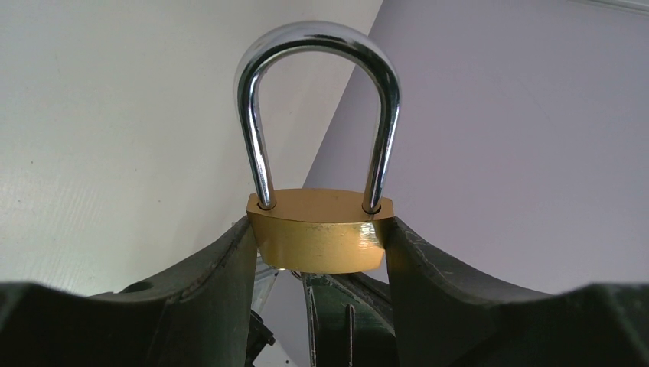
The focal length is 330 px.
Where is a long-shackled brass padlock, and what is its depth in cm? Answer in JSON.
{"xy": [321, 227], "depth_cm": 12.3}
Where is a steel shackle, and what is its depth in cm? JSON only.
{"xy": [327, 37], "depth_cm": 8.8}
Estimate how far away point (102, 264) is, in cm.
36.8
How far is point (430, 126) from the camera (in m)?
0.708
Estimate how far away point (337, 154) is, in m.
0.774
